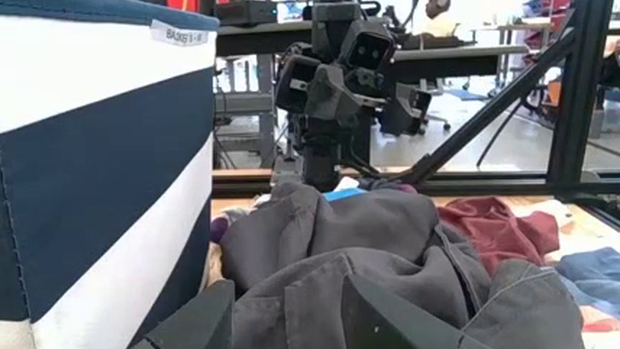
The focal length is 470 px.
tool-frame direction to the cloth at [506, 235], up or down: down
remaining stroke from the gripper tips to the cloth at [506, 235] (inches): 12
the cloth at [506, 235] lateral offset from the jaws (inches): right by 9
